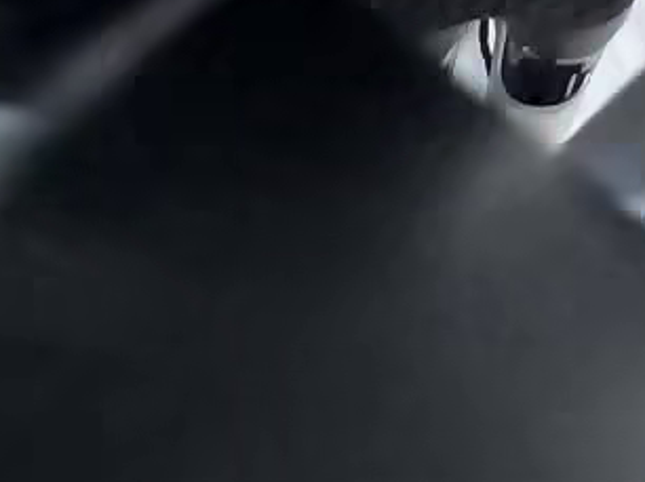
The distance between the lens and point [256, 304] is 10 cm.
The depth of point [494, 127] exceeds that of point [211, 9] by 3 cm.
From the viewpoint of this photo, point [232, 133] is 8 cm away.
Between point [264, 259] and point [376, 3], the lens is nearest to point [264, 259].
Point [494, 127] and point [256, 304] sit about 5 cm from each other.
Looking through the camera, point [393, 156] is about 11 cm away.
